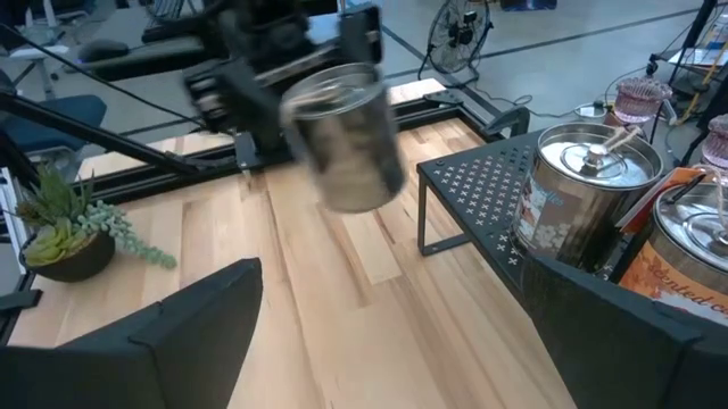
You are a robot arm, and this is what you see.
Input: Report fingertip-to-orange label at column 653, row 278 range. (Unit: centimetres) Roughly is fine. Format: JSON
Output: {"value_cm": 18}
